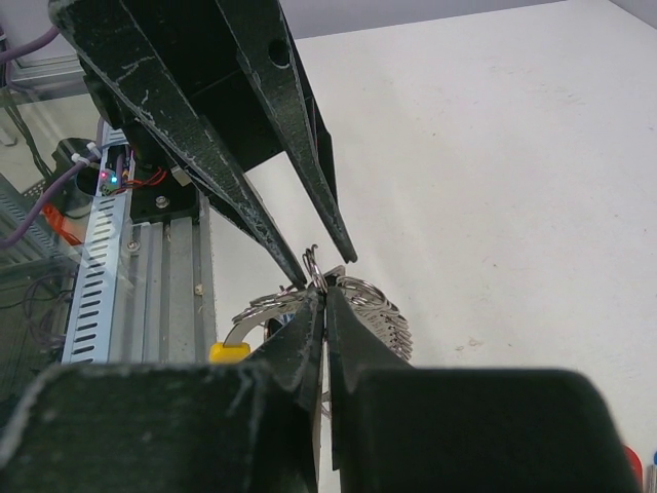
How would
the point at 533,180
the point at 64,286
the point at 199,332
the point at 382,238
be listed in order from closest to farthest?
the point at 199,332 < the point at 382,238 < the point at 533,180 < the point at 64,286

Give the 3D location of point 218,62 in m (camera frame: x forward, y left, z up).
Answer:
(0.155, 0.044, 0.073)

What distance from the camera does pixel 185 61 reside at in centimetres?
14.9

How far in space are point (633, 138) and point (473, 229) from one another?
253mm

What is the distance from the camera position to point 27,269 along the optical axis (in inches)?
35.66

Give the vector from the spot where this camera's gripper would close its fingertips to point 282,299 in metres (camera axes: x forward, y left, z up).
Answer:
(0.009, 0.017, -0.002)

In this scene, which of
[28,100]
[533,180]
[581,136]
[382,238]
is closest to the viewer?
[382,238]

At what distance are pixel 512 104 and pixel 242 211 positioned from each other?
0.483 meters

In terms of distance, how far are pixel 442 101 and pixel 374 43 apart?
0.591ft

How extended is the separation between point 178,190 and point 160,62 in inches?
12.51

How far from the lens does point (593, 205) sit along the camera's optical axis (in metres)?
0.402

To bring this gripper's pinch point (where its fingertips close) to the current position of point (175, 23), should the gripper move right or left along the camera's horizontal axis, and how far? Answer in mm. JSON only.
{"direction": "left", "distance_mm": 52}

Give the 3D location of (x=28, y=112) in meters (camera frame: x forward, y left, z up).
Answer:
(0.630, 0.481, 0.218)

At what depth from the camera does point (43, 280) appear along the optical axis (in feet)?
2.913

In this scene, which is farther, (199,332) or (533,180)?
(533,180)

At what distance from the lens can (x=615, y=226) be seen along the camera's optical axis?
0.385 metres

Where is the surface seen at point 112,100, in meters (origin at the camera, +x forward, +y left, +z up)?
(0.357, 0.196, 0.134)

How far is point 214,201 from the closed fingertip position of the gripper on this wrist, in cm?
8.3

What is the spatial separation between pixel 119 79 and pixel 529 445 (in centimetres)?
15.1

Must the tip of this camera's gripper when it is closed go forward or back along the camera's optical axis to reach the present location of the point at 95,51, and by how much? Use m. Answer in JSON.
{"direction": "back", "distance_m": 0.023}

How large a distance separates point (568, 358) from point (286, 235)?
264 millimetres

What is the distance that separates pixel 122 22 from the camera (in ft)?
0.410

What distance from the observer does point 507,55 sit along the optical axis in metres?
0.584

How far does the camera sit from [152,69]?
0.441 feet

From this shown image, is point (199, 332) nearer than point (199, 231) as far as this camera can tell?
Yes

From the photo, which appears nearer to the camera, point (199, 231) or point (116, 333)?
point (116, 333)

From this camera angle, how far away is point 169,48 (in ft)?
0.465
